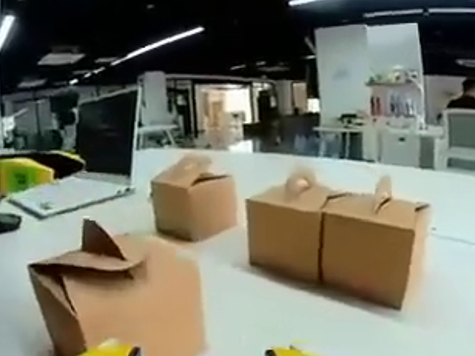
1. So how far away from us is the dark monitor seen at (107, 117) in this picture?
about 86.6 cm
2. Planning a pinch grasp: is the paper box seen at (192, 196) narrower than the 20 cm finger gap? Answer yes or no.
yes
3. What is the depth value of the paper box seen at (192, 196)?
about 45.5 cm
